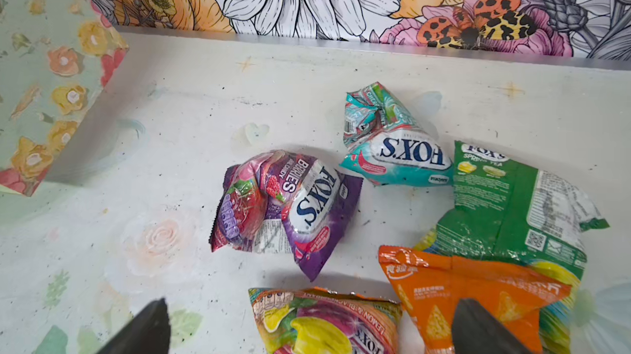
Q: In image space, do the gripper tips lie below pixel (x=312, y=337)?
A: No.
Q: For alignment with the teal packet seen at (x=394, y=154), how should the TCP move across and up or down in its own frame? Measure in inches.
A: You'd move 3 inches right and 3 inches down.
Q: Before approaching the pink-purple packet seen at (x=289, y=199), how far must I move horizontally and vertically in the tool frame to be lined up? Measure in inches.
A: Left by 1 inch / down by 4 inches.
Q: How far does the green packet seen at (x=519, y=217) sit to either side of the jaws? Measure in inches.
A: Right by 7 inches.
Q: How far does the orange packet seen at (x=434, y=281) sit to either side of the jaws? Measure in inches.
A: Right by 4 inches.
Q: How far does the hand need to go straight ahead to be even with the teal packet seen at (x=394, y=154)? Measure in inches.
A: Roughly 8 inches.
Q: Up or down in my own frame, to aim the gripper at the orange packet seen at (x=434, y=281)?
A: Move down.
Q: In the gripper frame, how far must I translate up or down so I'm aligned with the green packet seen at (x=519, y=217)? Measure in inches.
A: Move 4 inches down.
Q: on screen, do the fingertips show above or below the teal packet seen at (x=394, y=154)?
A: In the 2D image, the fingertips are below the teal packet seen at (x=394, y=154).
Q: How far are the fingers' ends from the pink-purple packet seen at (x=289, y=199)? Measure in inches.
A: Roughly 8 inches.
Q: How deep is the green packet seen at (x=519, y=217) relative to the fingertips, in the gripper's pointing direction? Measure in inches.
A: Roughly 6 inches.
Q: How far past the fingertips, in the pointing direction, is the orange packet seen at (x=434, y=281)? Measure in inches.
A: Roughly 4 inches.
